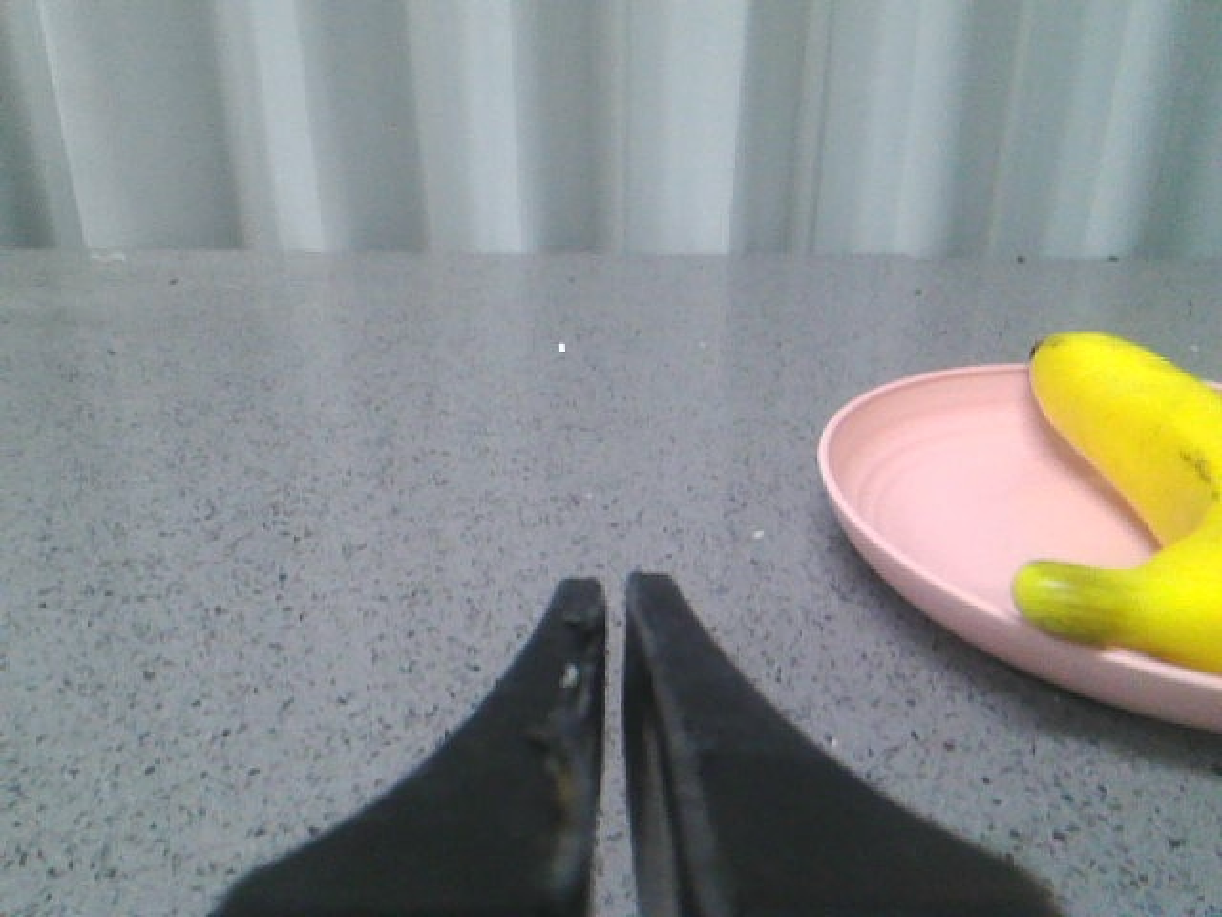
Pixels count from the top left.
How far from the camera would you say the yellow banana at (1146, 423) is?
Depth: 292 millimetres.

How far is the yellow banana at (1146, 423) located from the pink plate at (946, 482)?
Best guess: 66 millimetres.

